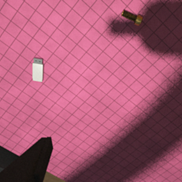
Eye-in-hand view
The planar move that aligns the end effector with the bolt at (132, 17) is 24mm to the right and 7mm up.
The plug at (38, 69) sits 315mm from the gripper's fingertips.
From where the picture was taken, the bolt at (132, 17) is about 341mm away.
